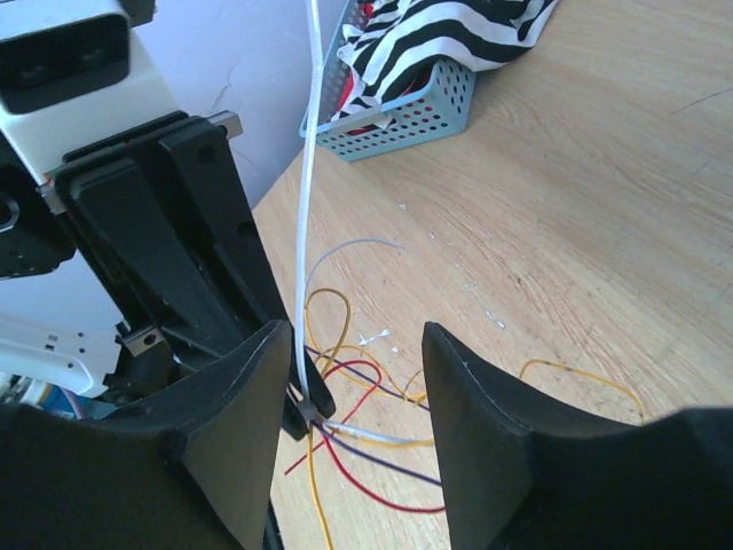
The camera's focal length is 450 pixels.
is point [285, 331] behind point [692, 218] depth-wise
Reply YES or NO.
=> NO
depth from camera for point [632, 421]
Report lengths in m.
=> approximately 0.290 m
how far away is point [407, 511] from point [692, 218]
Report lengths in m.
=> approximately 0.311 m
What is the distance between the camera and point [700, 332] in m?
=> approximately 0.285 m
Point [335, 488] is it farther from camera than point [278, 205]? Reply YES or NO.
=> NO
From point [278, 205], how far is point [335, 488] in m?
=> approximately 0.445 m
